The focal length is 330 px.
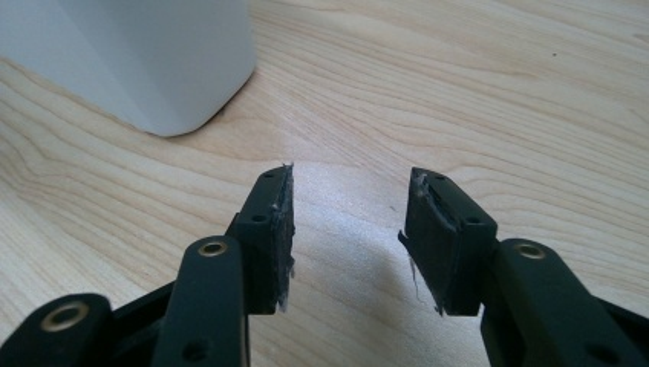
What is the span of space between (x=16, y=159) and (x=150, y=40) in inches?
3.84

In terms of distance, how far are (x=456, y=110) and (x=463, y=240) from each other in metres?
0.106

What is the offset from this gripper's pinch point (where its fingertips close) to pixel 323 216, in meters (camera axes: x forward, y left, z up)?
(0.021, 0.009, -0.007)

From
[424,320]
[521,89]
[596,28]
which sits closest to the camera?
[424,320]

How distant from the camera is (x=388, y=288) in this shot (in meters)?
0.119

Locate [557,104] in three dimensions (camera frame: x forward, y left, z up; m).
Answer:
(0.162, -0.115, 0.038)

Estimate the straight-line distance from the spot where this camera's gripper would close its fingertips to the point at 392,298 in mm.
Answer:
38

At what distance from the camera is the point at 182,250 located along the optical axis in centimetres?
12.7

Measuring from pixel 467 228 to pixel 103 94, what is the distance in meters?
0.146

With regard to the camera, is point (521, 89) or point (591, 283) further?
point (521, 89)

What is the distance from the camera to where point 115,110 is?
147mm

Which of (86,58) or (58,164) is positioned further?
(58,164)

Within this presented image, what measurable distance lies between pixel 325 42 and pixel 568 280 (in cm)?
16.5

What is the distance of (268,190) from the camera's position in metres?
0.087

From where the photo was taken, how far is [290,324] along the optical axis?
0.114 meters

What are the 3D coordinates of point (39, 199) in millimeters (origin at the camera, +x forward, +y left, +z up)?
(139, 120, -7)

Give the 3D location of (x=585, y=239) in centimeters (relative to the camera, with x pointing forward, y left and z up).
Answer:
(12.7, -10.1, -2.2)

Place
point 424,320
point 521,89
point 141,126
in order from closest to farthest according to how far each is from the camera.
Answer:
point 424,320 < point 141,126 < point 521,89

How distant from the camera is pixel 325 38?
0.187m

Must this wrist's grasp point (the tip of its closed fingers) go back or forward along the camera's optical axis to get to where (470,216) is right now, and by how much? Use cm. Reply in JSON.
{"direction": "back", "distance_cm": 3.9}

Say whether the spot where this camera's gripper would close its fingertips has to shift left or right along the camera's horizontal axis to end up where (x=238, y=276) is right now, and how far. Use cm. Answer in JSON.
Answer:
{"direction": "left", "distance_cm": 2.5}

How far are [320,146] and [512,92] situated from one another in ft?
0.332

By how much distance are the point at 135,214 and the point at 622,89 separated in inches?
9.31

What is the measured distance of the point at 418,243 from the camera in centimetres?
9.2

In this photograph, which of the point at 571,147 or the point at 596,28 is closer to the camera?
the point at 571,147

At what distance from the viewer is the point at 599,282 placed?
119 mm

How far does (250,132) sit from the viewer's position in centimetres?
15.5
